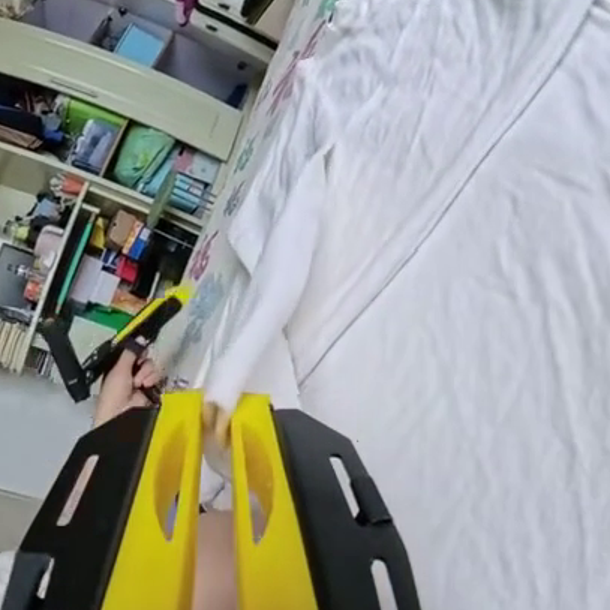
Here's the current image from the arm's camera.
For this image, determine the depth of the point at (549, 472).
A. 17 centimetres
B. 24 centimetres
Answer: B
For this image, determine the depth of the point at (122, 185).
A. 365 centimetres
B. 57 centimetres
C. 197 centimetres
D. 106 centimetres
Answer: A
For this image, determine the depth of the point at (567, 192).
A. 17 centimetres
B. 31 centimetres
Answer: B
